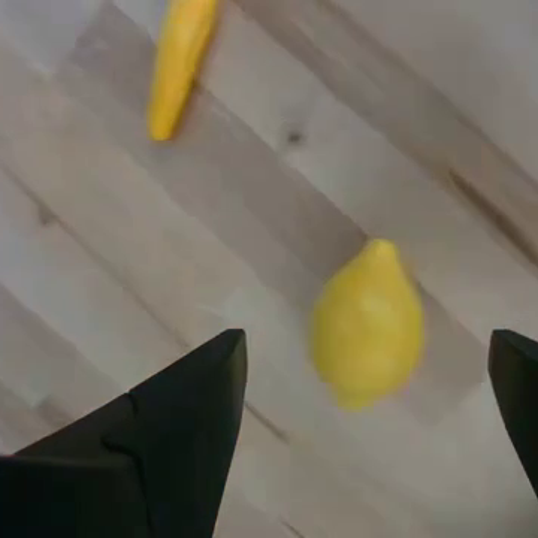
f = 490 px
**Along the gripper's pointing direction, how far is the fingertip plane from the yellow lemon near (368,325) in mm?**
62 millimetres

